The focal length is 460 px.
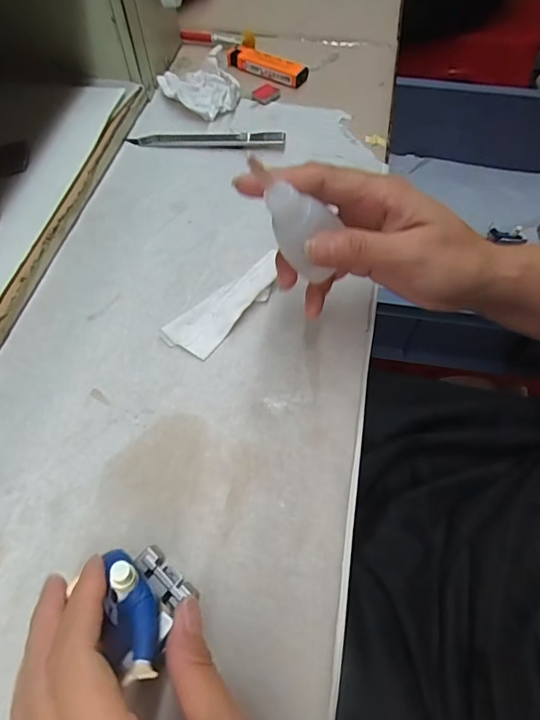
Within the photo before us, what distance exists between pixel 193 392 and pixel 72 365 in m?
0.078

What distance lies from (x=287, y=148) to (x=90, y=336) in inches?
8.95

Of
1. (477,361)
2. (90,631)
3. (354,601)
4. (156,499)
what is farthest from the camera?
(477,361)

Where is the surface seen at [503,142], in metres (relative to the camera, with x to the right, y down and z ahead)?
(0.359, -0.336, 0.706)

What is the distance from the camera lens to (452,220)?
228mm

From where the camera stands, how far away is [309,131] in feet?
1.290

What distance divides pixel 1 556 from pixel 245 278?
204mm

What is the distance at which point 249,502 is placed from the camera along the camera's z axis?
237 mm

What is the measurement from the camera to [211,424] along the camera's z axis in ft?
0.853

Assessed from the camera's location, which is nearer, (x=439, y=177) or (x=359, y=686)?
(x=359, y=686)

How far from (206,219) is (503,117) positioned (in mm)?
579

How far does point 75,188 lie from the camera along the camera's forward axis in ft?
1.106

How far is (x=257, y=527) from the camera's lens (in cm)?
23.1

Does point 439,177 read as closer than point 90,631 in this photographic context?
No

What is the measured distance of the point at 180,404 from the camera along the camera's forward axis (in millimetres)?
268

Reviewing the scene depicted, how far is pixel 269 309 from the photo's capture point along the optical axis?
29.6 centimetres

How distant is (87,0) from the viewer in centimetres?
35.4

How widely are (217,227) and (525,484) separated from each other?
278mm

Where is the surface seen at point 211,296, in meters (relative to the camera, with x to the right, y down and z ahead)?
(-0.038, -0.041, 0.297)

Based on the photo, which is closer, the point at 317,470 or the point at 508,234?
the point at 317,470

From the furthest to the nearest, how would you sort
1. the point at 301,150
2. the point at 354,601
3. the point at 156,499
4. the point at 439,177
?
the point at 439,177
the point at 301,150
the point at 354,601
the point at 156,499

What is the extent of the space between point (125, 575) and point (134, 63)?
1.343ft

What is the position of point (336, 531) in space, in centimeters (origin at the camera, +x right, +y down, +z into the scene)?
(3.3, 8.6, 23.0)
